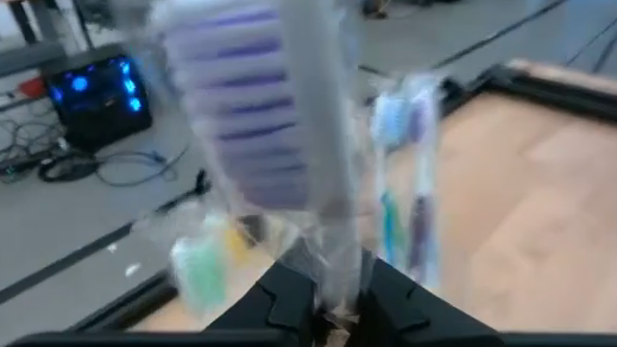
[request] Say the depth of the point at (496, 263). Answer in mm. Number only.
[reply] 361
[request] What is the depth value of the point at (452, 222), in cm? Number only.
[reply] 40.5
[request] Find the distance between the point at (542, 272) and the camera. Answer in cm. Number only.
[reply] 35.1
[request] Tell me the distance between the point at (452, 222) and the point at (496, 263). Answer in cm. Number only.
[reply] 6.0
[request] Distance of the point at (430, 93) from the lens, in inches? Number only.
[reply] 8.8
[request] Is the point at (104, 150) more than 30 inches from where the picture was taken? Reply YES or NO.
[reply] YES
